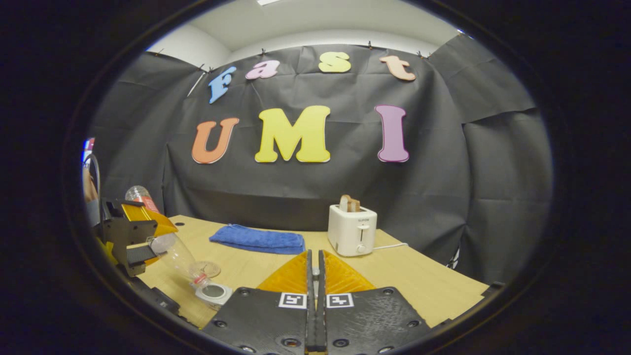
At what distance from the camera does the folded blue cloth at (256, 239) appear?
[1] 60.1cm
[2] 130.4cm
1
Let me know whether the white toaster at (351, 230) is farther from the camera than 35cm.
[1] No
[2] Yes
2
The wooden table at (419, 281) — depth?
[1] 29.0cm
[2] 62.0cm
1
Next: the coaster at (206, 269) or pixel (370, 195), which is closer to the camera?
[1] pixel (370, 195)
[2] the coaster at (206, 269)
2
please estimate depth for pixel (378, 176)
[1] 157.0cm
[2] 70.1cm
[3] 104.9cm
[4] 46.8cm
2
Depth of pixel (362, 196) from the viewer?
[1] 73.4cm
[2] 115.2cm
1
